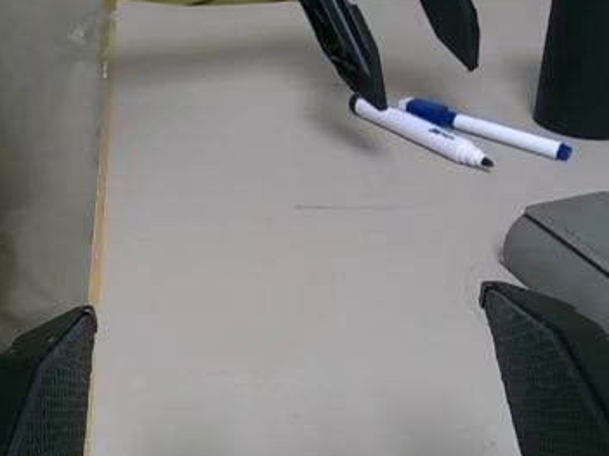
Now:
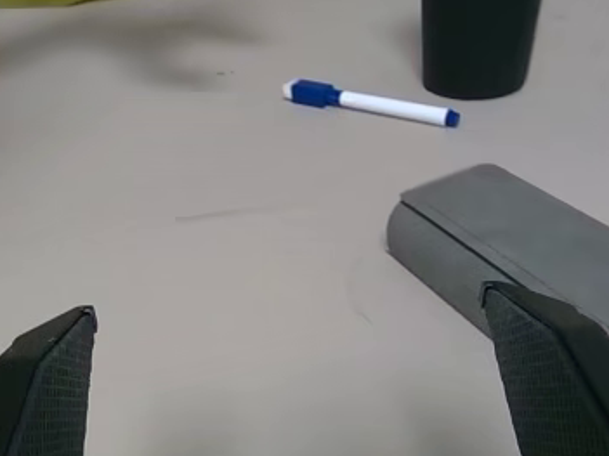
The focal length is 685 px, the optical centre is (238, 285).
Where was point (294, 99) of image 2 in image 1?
[408, 116]
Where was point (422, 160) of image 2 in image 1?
[533, 185]
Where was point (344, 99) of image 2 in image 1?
[458, 122]
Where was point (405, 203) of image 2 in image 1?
[528, 216]
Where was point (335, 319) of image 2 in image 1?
[452, 312]
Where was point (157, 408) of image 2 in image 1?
[284, 364]
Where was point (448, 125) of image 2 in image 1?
[559, 158]
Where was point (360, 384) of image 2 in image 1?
[476, 370]
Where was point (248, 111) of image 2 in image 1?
[363, 121]
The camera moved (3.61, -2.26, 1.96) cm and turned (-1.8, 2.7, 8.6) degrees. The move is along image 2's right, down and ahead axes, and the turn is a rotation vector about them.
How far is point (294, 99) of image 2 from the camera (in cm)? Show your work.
Same point in image 1: (408, 116)
Lens distortion: small
Without the rotation = (408, 116) rotated by (1.8, -2.7, -8.6) degrees = (347, 74)
Shift in x = 347 - 294 = 53 px
Pixels from centre = 347 - 238 = 109 px
Depth = (focal length * move right - pixels from centre * move ahead) / shift = (685 * 3.61 - 109 * 1.96) / 53 = (2472.85 - 213.64) / 53 = 2259.21 / 53 = 42.6 cm
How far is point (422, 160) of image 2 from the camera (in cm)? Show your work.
Same point in image 1: (533, 185)
Lens distortion: small
Without the rotation = (533, 185) rotated by (1.8, -2.7, -8.6) degrees = (478, 125)
Shift in x = 478 - 422 = 56 px
Pixels from centre = 478 - 238 = 240 px
Depth = (focal length * move right - pixels from centre * move ahead) / shift = (685 * 3.61 - 240 * 1.96) / 56 = (2472.85 - 470.4) / 56 = 2002.45 / 56 = 35.8 cm
